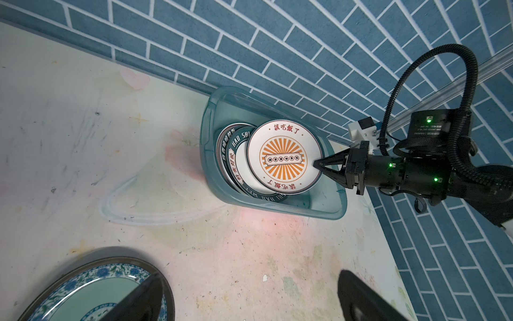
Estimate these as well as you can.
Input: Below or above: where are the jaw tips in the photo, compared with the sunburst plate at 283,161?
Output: below
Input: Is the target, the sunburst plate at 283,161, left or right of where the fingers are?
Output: right
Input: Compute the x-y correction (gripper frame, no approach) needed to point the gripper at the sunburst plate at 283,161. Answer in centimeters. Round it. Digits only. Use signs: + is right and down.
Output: [7, 7]
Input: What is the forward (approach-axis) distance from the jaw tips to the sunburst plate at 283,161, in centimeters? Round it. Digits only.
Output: 30
